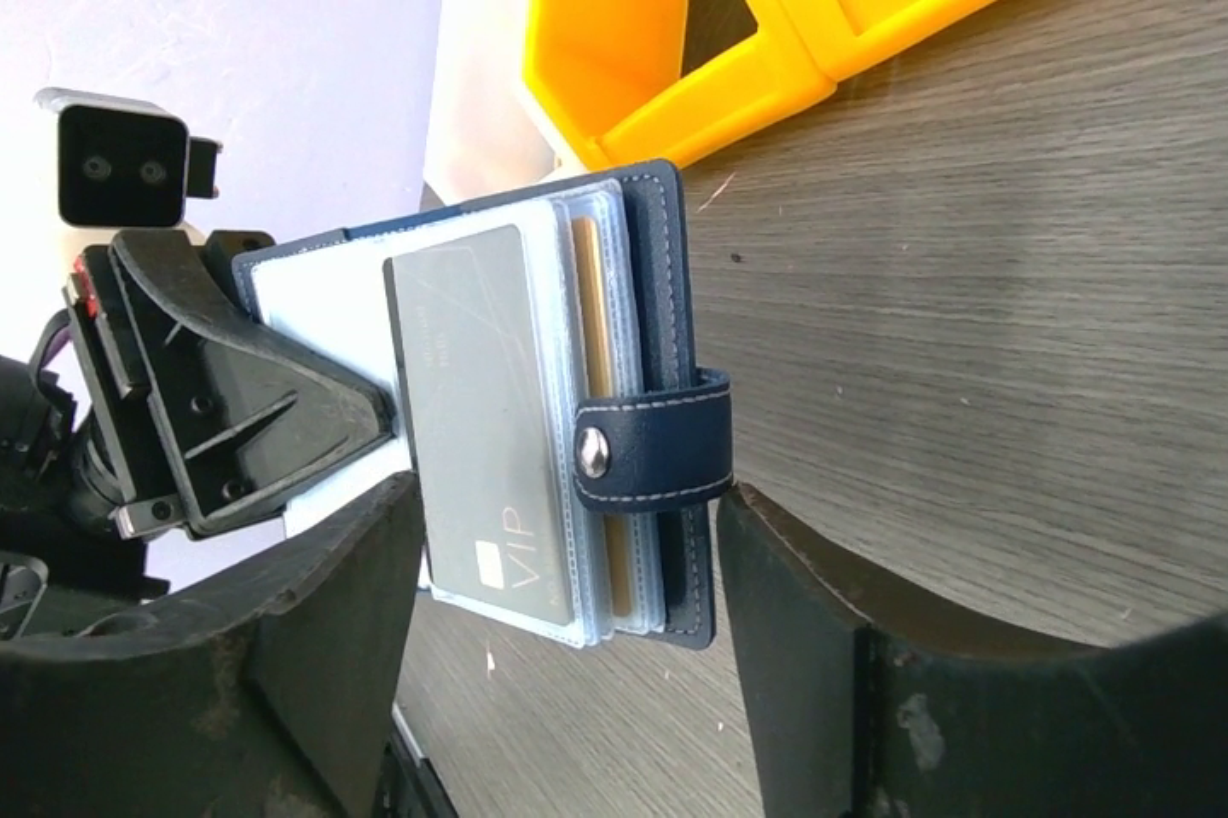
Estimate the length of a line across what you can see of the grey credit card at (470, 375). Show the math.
Actual size ≈ 8.6 cm
Opposite edges: (451, 243), (504, 607)
Size in the image = sqrt((504 - 451)^2 + (607 - 243)^2) = 368 px
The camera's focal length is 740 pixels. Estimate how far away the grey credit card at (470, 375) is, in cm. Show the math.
Depth = focal length * actual size / size in the image = 740 * 8.6 / 368 = 17.3 cm
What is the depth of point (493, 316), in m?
0.16
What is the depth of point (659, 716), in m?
0.30
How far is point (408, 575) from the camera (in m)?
0.13
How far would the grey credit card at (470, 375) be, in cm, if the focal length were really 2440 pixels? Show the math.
Depth = focal length * actual size / size in the image = 2440 * 8.6 / 368 = 57.0 cm
